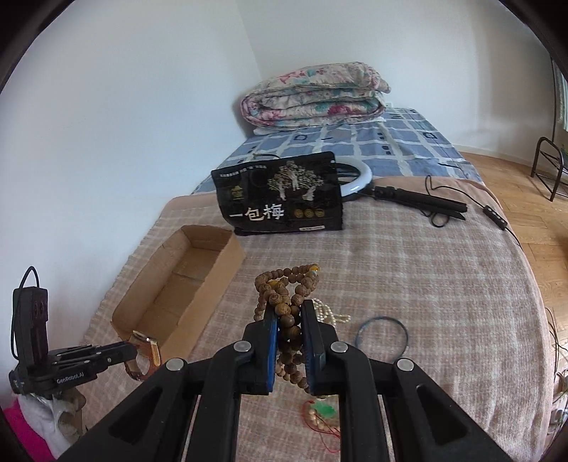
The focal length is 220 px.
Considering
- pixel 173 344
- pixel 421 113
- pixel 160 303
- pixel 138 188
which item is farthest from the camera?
pixel 421 113

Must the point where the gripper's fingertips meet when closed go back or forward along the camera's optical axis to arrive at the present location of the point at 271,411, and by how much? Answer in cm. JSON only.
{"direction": "forward", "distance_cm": 8.1}

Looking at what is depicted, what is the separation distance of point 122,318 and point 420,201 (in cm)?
63.2

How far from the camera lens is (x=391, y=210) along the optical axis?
0.402 m

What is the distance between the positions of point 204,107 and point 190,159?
27.4cm

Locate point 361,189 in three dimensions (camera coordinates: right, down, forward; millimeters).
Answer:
(166, -128, 451)

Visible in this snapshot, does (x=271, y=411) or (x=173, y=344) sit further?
(x=173, y=344)

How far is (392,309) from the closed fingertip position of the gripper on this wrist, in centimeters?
20.6

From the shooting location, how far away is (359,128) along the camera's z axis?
84.7 cm

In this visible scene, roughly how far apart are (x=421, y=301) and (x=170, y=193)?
0.775 m

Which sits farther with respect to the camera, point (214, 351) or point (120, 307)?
point (120, 307)

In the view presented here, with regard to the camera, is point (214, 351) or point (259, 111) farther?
point (259, 111)

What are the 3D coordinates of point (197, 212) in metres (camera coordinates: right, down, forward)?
(-0.254, -0.099, 0.588)

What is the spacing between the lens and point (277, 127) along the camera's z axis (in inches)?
39.97

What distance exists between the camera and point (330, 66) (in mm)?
749

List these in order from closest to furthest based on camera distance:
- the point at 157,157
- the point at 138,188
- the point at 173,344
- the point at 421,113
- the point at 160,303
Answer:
the point at 173,344 < the point at 160,303 < the point at 138,188 < the point at 157,157 < the point at 421,113

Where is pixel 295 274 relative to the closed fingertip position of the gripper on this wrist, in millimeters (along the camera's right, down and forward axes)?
(5, -19, 10)

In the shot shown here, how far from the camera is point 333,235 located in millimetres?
397

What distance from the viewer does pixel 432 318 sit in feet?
0.773

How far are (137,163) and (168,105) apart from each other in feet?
0.874

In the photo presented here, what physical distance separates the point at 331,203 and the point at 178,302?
0.331 metres

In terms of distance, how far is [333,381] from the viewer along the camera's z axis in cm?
6.2

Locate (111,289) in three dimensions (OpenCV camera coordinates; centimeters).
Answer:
(-47.1, 11.5, 44.4)

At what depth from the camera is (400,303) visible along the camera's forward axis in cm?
26.8

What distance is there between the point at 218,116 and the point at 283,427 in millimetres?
1117

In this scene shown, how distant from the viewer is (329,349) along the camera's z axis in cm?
7.5

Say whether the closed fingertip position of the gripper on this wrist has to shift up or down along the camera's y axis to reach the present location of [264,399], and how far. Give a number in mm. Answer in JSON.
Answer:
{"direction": "down", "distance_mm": 154}
